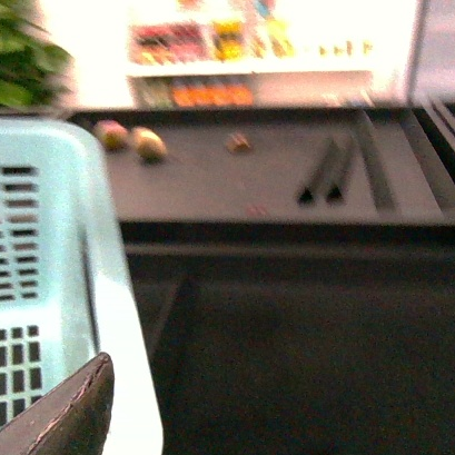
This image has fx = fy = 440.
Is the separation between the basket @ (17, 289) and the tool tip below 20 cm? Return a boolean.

false

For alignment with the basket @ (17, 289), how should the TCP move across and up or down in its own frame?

21.7 cm to the left; 13.4 cm down

